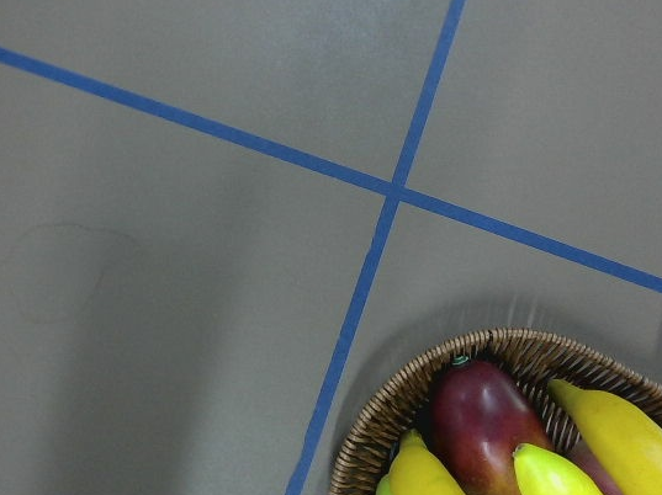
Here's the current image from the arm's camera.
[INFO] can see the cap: NO
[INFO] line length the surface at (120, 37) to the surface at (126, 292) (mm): 174
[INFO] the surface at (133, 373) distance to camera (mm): 370
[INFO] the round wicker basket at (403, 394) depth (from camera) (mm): 361
